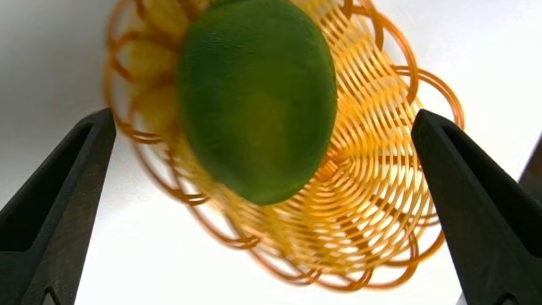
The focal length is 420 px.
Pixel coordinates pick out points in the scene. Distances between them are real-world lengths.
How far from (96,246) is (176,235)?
1.76 inches

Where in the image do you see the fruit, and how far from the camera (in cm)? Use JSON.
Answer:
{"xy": [257, 95], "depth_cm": 15.2}

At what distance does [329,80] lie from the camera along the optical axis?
0.552 feet

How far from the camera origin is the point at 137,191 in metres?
0.23

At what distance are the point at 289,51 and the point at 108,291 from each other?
174 millimetres

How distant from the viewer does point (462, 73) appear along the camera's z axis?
276mm

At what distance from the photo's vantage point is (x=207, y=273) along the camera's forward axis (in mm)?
254

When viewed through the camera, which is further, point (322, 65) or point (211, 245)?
point (211, 245)

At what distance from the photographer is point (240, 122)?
154mm

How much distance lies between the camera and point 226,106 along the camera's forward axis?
0.502 feet

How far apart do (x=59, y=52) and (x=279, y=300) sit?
198mm

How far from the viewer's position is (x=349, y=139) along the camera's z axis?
0.22 metres

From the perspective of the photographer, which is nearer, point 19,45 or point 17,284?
point 17,284

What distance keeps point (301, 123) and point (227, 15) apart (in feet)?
0.16

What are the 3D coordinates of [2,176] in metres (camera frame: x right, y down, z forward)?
(-0.136, 0.012, 0.200)

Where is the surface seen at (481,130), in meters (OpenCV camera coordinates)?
(0.137, -0.015, 0.291)

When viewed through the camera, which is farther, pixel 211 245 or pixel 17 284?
pixel 211 245

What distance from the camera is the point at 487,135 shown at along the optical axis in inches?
11.58

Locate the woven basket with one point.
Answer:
(378, 219)
